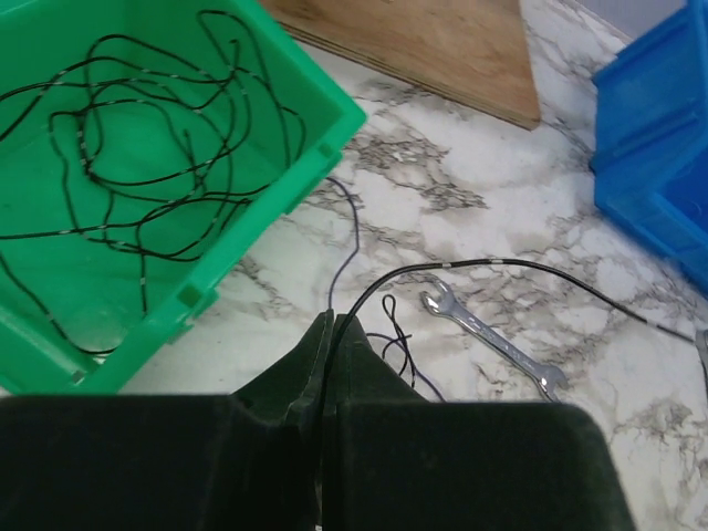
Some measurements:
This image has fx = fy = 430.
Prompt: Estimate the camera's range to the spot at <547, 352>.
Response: Approximately 347 mm.

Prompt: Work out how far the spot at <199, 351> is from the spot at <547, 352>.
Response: Approximately 267 mm.

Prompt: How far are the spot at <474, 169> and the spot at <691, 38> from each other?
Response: Approximately 268 mm.

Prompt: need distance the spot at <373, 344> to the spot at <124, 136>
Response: Approximately 181 mm.

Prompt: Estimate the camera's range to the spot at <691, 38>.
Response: Approximately 413 mm.

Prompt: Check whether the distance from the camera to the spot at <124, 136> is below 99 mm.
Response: No.

